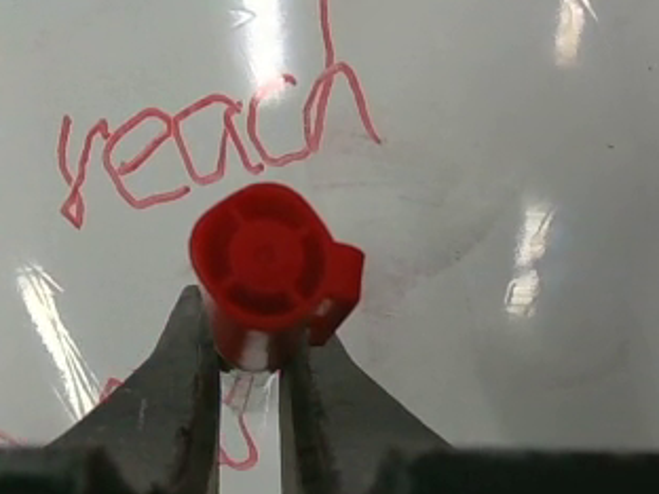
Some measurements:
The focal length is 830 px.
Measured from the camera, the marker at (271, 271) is 0.09 metres away.
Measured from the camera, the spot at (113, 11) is 0.21 metres away.
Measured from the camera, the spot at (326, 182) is 0.22 metres away.
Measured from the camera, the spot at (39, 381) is 0.23 metres away.
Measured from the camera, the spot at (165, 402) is 0.09 metres away.
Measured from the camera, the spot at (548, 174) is 0.21 metres away.
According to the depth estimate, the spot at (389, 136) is 0.21 metres from the camera.
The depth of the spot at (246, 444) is 0.23 metres.
